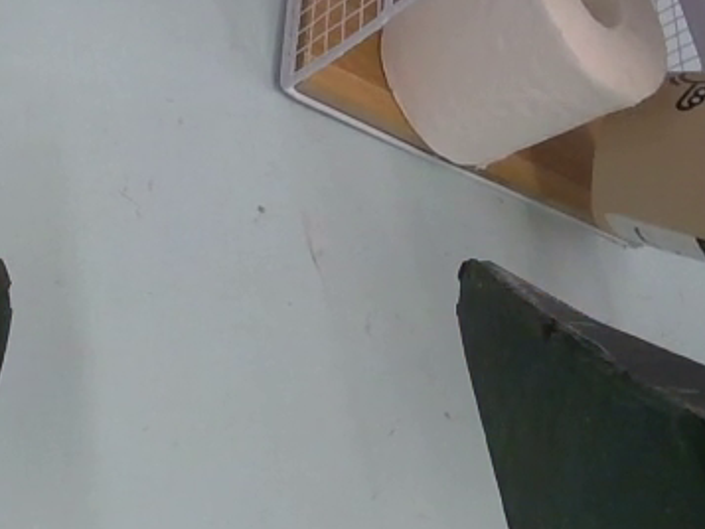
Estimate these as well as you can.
If the centre marker had to be moved to sit on the bare white roll at x=538, y=42, should the marker go left or right? Right
If the tan roll at x=682, y=186 is pushed straight away from the bare white roll at x=538, y=42, which way does the tan roll at x=682, y=186 slide in the image, right or left? Right
If you pan a magnifier upward starting at the photo's bottom edge, which of the tan roll at x=682, y=186 or the bare white roll at x=538, y=42 does it pass over first? The tan roll
